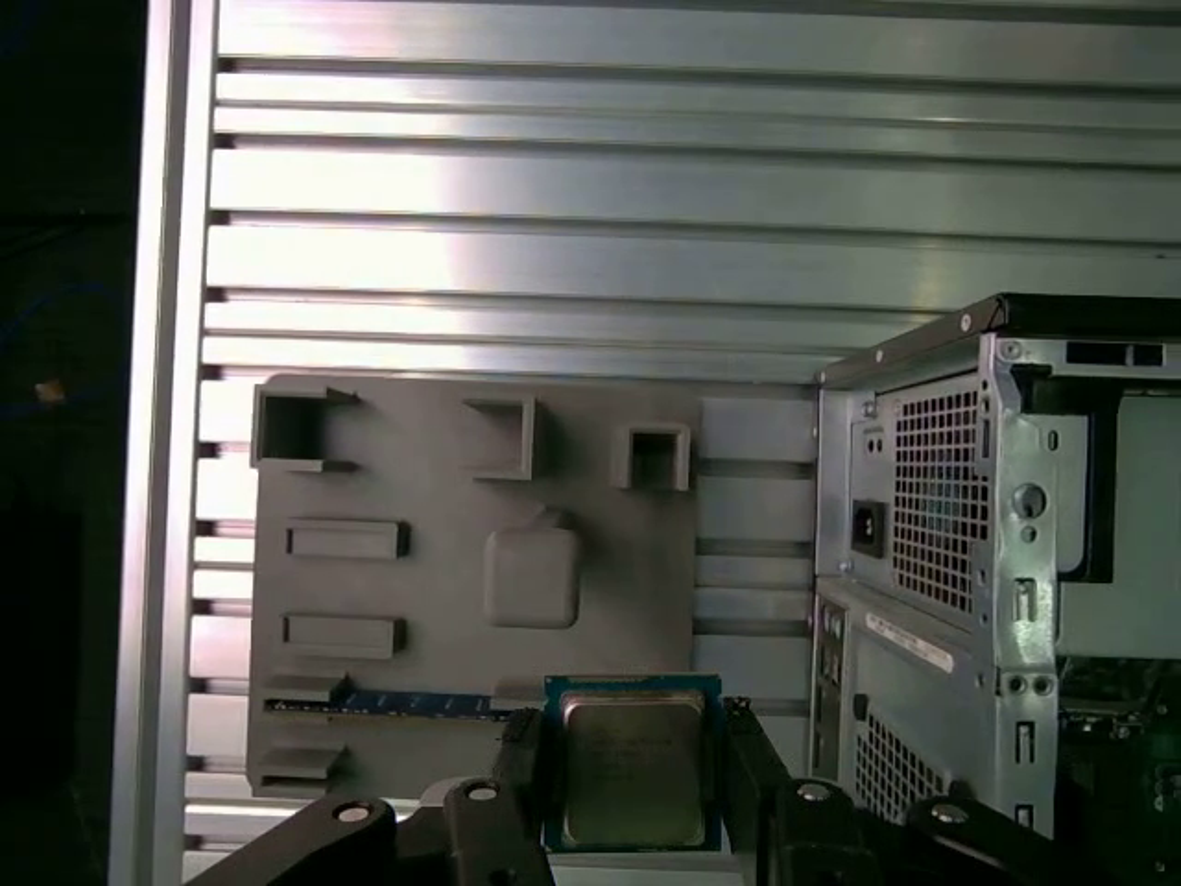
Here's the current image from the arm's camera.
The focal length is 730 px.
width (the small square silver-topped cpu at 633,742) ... 2.8 centimetres
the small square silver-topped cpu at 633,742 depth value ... 14.7 centimetres
